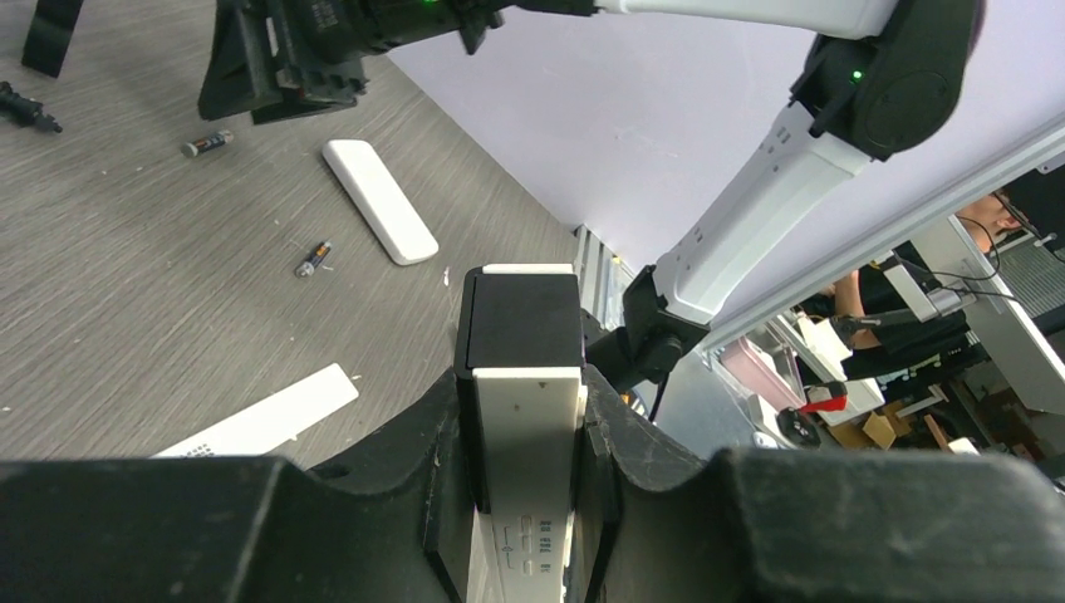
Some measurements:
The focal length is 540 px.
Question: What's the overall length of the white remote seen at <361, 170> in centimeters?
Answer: about 13.7 centimetres

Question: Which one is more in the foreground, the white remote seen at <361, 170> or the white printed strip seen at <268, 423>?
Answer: the white printed strip

